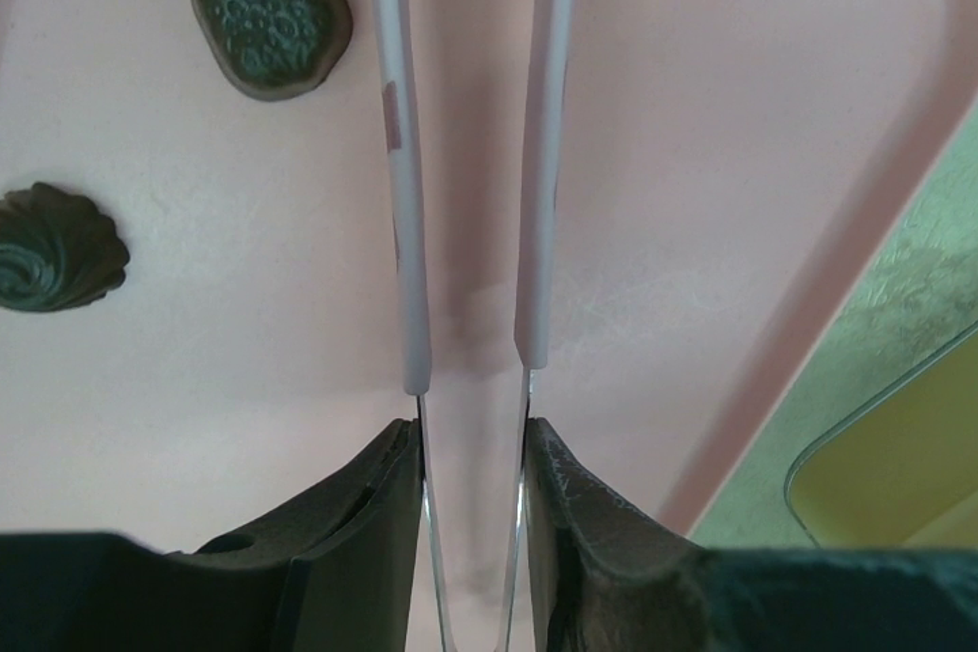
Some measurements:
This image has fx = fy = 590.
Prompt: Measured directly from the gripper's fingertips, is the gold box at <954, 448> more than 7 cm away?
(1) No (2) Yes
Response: 2

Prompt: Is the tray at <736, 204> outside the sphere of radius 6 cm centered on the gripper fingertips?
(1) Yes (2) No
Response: 1

